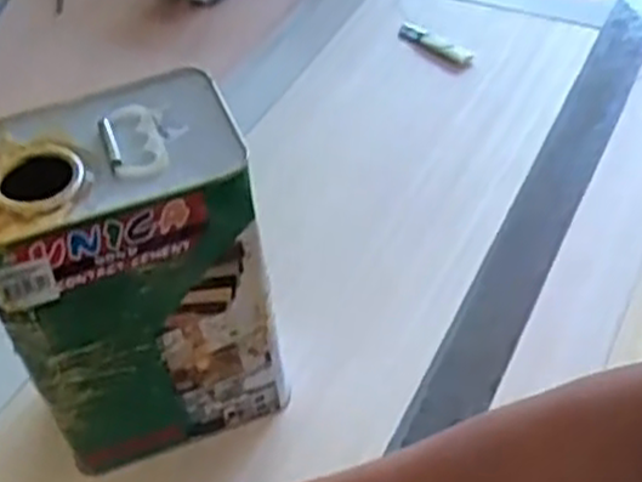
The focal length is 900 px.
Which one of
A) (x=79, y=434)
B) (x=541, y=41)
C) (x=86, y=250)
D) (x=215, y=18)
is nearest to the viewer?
(x=86, y=250)

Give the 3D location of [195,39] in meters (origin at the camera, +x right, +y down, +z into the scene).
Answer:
(-0.158, -0.255, 1.147)

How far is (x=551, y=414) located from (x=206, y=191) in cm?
21.7

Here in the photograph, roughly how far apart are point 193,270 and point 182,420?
132mm

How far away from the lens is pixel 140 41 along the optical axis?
117.8cm

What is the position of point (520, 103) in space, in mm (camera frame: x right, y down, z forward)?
(189, -130, 855)

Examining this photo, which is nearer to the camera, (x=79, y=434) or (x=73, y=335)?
(x=73, y=335)

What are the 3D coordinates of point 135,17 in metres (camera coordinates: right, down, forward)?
(-0.234, -0.282, 1.147)

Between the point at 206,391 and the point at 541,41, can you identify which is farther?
the point at 541,41

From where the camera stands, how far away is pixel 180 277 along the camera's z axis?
1.752 feet

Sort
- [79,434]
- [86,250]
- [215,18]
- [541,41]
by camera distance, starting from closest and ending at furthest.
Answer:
[86,250] < [79,434] < [541,41] < [215,18]

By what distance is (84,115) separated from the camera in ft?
1.767

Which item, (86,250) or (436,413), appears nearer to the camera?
(86,250)

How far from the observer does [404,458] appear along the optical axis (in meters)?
0.425

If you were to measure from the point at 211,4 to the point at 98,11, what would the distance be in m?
0.157

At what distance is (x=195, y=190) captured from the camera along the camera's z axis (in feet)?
1.598

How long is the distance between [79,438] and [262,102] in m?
0.655

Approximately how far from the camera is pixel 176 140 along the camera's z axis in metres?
0.518

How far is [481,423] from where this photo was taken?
1.349 feet

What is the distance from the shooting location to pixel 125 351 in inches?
21.67

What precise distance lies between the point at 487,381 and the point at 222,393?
0.184m

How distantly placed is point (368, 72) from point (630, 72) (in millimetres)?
266

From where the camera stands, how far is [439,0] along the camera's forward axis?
1.018 metres
